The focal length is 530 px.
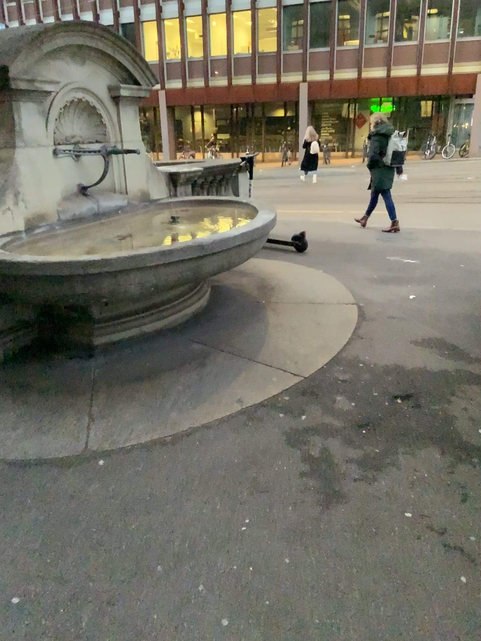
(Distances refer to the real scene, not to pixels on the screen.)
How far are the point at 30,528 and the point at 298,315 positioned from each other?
8.92ft

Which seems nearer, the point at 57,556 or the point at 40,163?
the point at 57,556

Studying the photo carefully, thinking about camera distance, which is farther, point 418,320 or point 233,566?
point 418,320

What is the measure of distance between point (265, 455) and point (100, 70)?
3402 mm

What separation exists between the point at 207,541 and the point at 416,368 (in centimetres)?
195

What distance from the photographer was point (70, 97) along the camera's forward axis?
403cm

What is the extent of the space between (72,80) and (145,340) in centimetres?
203

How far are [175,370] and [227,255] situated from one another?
3.13 ft

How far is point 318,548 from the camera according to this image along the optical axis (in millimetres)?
1944

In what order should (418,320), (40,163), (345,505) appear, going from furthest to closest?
(418,320)
(40,163)
(345,505)

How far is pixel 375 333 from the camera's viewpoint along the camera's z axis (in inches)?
157

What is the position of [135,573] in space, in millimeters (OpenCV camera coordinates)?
(-362, 903, 1852)

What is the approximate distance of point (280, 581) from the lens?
181 cm

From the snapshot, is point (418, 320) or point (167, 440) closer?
point (167, 440)

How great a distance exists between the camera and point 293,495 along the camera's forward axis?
2229 millimetres

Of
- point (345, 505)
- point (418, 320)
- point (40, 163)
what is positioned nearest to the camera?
point (345, 505)

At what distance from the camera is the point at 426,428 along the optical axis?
8.87 feet

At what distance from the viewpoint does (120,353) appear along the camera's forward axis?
3688 millimetres

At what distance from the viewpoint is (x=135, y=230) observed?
4359mm

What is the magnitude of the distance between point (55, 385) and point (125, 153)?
2466mm

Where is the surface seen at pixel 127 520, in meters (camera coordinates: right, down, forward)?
(-0.44, 0.82, 2.11)

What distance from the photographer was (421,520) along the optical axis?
6.77ft

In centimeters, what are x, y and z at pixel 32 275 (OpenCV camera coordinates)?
(-117, -21, 301)
